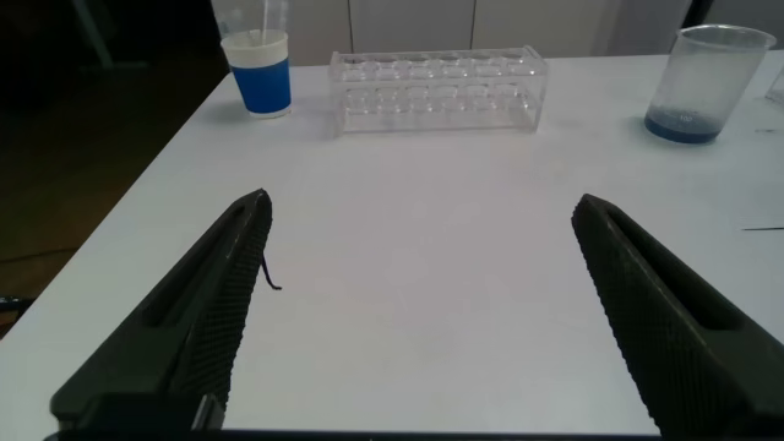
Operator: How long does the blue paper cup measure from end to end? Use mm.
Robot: I'd say 98 millimetres.
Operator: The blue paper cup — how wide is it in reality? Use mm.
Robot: About 65 millimetres across.
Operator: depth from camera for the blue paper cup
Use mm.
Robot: Approximately 444 millimetres.
